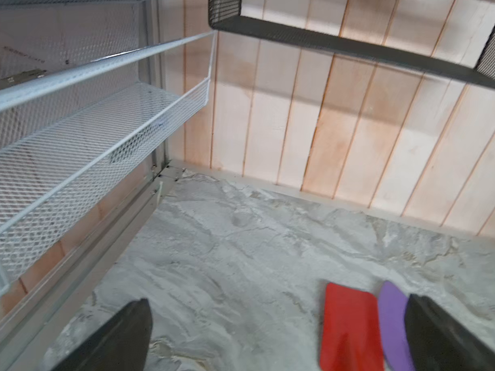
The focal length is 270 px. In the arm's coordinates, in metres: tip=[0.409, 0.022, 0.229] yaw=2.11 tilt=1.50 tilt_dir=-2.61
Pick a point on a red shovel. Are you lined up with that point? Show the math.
Red shovel: at (348, 326)
Spot straight below the gripper: below the image
Gap right in the image ≈ 0.115 m
Gap up in the image ≈ 0.115 m
Image right, in the arm's axes = (cos(yaw), sin(yaw)) = (cos(2.11), sin(2.11)) = (-0.513, 0.858)
Image up, in the arm's axes = (-sin(yaw), cos(yaw)) = (-0.858, -0.513)
Move = gap right × image right + gap up × image up = 0.115 × (-0.513, 0.858) + 0.115 × (-0.858, -0.513) = (-0.158, 0.040) m
Target = tip + move = (0.409, 0.022) + (-0.158, 0.040) = (0.251, 0.062) m
Length of the move = √((-0.158)² + 0.040²) = 0.163 m
Lined up (within 0.02 m)? 0.163 ≥ 0.02, so no
